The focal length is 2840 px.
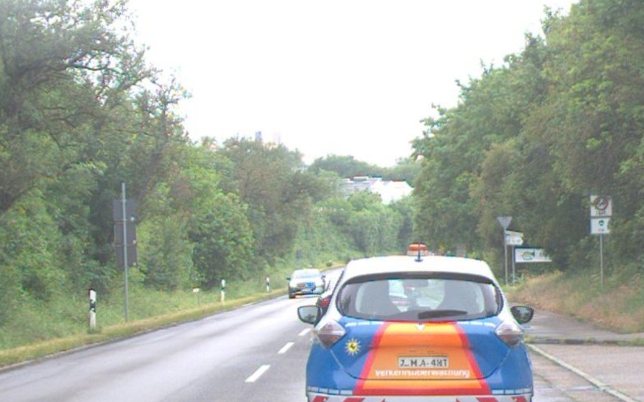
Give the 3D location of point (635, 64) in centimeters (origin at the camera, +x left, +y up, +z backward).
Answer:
(-758, 329, -6873)

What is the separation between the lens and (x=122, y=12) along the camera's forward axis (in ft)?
216

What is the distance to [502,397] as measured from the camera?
20.1m

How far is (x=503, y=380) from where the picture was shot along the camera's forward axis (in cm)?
2012

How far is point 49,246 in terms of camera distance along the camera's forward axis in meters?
73.8

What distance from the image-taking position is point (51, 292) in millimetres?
75799

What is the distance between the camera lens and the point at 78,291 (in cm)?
7788

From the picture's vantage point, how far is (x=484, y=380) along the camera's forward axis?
20.1 metres

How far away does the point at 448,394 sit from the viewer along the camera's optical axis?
65.8 ft

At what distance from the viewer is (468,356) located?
20.2 metres
